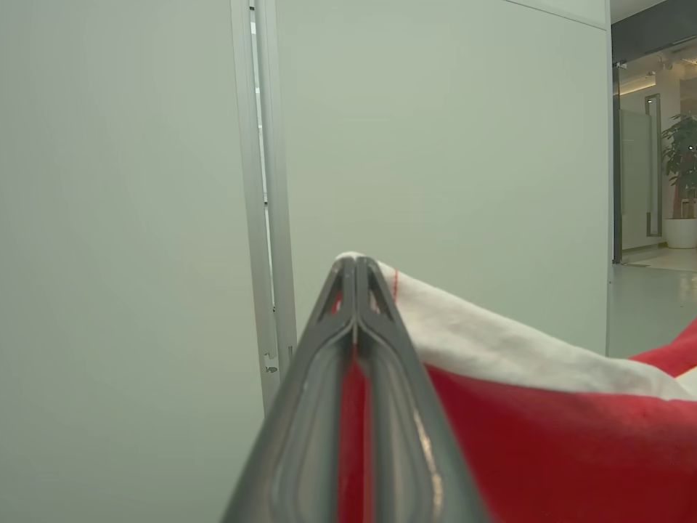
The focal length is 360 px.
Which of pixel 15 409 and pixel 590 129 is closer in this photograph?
pixel 15 409

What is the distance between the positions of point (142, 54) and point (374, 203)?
45.9 cm

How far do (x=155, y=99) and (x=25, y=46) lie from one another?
0.569 feet

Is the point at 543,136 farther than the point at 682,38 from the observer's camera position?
No

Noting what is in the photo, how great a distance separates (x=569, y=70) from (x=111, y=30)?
3.355 ft

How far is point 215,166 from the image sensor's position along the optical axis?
57.5 cm

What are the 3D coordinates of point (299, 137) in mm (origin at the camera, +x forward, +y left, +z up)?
(638, 89, 225)

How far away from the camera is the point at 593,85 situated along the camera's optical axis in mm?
947

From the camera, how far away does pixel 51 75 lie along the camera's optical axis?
0.469 m

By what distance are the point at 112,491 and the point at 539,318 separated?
0.985 m

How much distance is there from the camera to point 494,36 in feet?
2.609

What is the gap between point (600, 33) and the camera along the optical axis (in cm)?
93.5

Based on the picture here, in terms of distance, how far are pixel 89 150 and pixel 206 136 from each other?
0.543ft

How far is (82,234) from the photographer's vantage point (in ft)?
1.649

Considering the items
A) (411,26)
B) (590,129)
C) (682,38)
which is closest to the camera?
(411,26)

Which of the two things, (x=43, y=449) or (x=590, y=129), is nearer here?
(x=43, y=449)

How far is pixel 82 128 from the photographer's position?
491mm

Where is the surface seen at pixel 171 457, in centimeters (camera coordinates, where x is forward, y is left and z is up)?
(58.2, 29.0, -32.3)

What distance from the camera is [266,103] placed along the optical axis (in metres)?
0.604

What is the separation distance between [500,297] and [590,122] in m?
0.556

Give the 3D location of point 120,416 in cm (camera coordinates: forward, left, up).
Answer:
(54.4, 35.3, -24.0)

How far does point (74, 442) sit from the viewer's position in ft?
1.703

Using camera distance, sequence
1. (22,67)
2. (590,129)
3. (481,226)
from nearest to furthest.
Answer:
(22,67)
(481,226)
(590,129)
